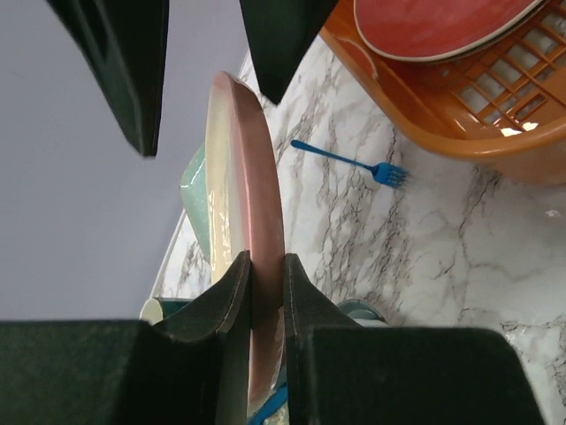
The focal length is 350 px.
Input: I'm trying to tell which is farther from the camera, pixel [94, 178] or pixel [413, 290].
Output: pixel [94, 178]
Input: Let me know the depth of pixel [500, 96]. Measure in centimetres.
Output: 30.9
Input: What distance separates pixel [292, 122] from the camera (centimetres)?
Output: 53.7
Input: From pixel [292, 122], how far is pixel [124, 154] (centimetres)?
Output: 31.9
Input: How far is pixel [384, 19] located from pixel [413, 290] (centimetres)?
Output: 28.7
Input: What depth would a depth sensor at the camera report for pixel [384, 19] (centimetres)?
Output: 36.3
